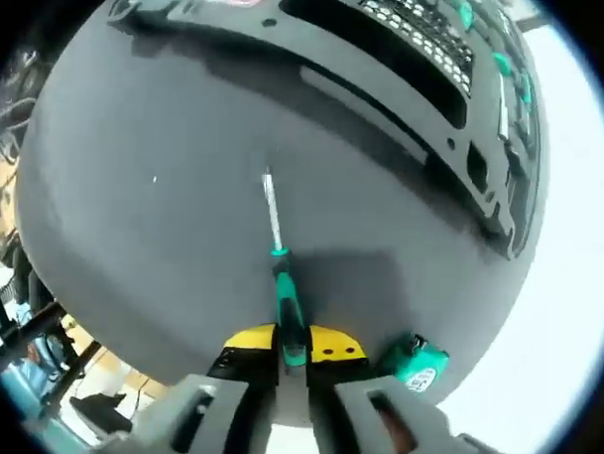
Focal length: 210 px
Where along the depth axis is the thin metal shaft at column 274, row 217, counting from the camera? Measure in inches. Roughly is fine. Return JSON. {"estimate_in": 4}
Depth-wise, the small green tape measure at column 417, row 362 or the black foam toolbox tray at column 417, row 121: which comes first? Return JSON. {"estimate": "black foam toolbox tray"}
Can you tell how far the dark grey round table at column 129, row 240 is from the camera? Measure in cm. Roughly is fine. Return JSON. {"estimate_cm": 9}
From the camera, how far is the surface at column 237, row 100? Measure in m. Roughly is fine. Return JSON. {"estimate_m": 0.09}
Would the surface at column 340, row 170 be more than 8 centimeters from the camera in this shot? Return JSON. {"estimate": true}
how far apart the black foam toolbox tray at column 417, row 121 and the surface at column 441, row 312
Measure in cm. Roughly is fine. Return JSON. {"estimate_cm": 14}
